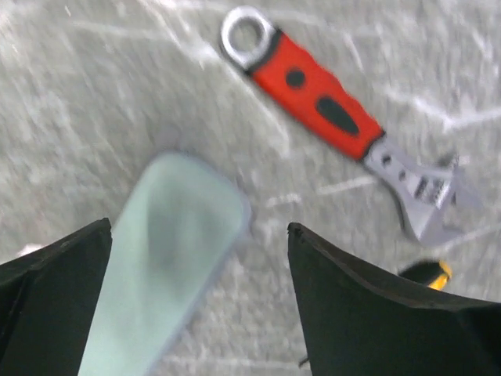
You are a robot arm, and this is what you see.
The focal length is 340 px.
### Sharing only one half of the picture, right or left, which half would mostly show the wrench located at (429, 187)?
right

### As seen from the camera, a string stretched from the gripper to the wrench located at (429, 187) would run in which direction, left or right?
right

